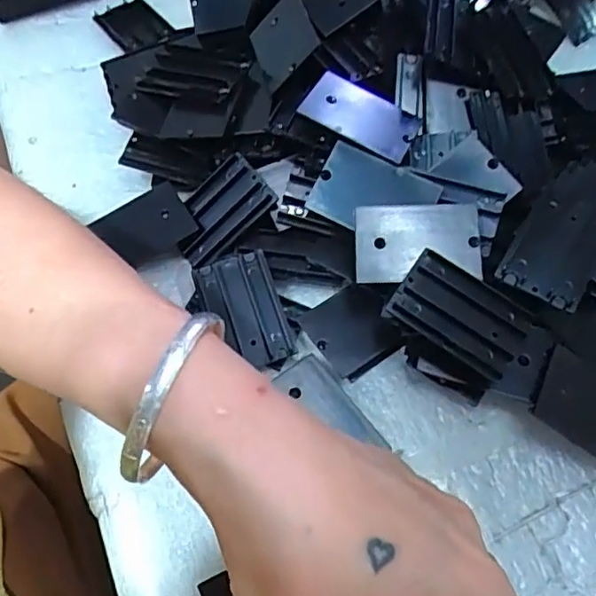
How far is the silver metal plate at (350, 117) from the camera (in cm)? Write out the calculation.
Edge pixels: (310, 90), (410, 142)
Physical size ≈ 5.5 cm
Size in pixels = sqrt((410 - 310)^2 + (142 - 90)^2) = 113 px
Focal length ≈ 580 px
Distance from the camera = focal length * physical size / size in pixels = 580 * 5.5 / 113 = 28.2 cm
